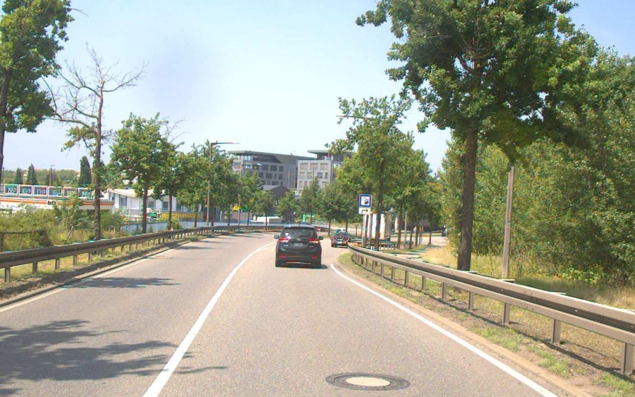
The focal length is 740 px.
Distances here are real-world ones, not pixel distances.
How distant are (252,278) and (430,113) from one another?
23.8 feet

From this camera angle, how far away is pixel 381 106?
28.8 metres

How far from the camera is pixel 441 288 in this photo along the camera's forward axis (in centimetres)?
1726

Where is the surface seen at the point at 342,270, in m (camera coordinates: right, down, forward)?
(0.88, 2.47, 26.33)

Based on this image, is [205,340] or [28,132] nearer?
[205,340]

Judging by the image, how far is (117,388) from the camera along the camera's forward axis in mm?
6751

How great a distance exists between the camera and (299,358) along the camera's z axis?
8.54m

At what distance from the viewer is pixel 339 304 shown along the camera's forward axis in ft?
47.9

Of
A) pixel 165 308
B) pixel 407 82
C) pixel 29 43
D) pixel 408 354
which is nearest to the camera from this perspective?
pixel 408 354

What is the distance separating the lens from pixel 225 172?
7724 cm

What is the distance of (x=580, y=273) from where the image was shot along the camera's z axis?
2175cm

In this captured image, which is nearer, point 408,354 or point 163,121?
point 408,354

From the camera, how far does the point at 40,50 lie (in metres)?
16.2

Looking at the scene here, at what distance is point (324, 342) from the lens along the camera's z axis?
9.76 meters

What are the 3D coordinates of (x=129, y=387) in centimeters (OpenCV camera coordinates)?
(-175, 168, 676)

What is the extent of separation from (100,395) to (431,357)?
13.2ft

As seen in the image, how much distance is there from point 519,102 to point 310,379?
12.4 meters

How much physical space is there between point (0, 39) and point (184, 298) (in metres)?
6.80

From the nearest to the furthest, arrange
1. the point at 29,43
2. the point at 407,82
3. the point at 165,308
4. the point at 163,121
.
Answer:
1. the point at 165,308
2. the point at 29,43
3. the point at 407,82
4. the point at 163,121

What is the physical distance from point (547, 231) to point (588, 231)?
1.57m

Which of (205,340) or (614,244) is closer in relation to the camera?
(205,340)

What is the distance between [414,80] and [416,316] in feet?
21.8

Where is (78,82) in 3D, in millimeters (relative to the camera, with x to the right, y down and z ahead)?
(-8952, -4120, 27494)
